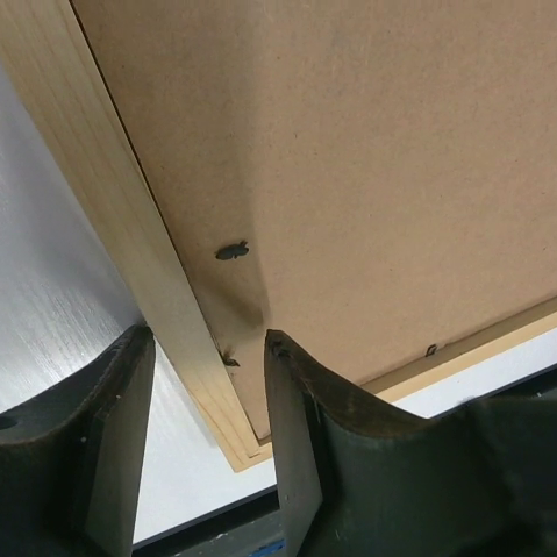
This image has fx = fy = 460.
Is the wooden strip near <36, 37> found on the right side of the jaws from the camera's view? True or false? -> false
